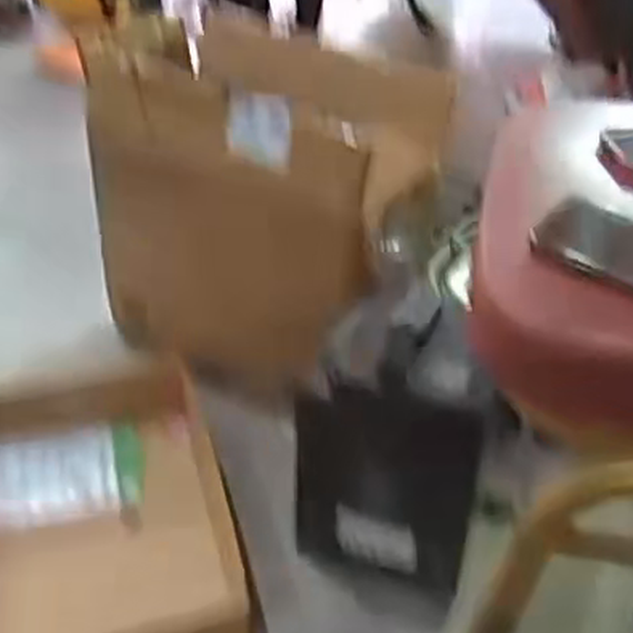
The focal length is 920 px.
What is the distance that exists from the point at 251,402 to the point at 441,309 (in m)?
0.42

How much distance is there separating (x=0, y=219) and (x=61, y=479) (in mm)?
591

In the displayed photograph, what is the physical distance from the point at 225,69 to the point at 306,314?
0.35 meters

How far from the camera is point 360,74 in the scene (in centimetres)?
125.1

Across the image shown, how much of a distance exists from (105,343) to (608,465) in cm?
73.8

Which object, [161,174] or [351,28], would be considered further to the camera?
[351,28]

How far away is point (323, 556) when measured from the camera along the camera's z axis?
3.196 feet

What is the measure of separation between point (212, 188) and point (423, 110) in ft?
1.35

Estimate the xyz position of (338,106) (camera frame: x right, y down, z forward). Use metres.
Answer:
(0.031, -0.292, 1.272)

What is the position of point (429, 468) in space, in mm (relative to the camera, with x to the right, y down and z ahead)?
(109, 146, 879)

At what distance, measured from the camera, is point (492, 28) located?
221.5 centimetres

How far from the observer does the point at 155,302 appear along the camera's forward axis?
111.7 centimetres

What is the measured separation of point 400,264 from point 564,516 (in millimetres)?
630

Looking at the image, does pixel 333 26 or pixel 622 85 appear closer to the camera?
pixel 622 85

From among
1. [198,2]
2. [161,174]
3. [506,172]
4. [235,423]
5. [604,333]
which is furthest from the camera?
[198,2]

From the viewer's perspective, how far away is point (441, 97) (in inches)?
50.95

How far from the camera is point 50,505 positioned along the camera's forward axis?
105.6 centimetres

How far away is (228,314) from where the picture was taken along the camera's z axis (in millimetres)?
1127

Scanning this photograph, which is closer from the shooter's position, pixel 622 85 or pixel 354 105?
pixel 354 105

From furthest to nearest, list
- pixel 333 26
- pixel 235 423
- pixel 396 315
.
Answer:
pixel 333 26 > pixel 235 423 > pixel 396 315

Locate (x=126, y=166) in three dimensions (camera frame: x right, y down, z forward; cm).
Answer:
(-20.2, -16.1, 99.6)

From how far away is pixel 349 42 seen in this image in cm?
229.8

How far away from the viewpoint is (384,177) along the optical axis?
99.6 centimetres
